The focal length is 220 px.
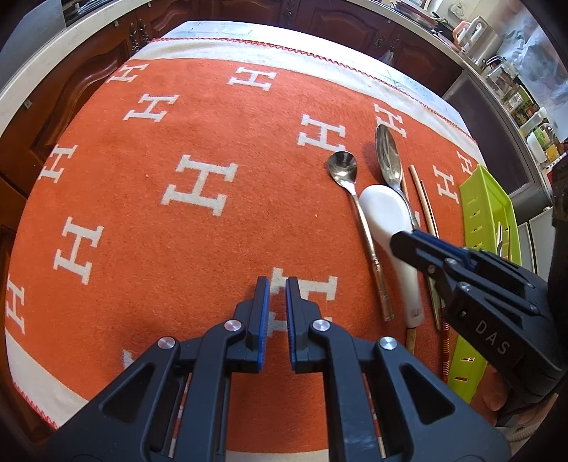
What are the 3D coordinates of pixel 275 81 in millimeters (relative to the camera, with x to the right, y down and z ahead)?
(-3, -163, 213)

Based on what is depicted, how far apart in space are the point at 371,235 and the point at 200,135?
0.163 m

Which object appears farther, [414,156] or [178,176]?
[414,156]

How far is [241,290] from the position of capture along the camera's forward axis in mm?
132

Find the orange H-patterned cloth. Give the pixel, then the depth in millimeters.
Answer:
(178,213), 141 millimeters

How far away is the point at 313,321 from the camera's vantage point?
0.264ft

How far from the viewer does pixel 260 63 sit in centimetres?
22.4

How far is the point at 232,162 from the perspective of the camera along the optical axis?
163 mm

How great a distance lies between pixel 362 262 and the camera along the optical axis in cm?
15.5

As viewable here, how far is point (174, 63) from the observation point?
0.666ft

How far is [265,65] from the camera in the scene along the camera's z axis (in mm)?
224

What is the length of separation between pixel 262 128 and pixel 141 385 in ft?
0.641

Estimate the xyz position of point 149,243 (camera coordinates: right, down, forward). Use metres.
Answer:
(-0.087, 0.014, 0.130)

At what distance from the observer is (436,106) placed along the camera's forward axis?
31.0cm

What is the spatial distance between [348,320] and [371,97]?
0.894ft

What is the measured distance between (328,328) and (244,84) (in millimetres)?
237

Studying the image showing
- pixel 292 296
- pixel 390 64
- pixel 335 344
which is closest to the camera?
pixel 335 344

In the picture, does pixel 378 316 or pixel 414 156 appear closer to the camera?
pixel 378 316
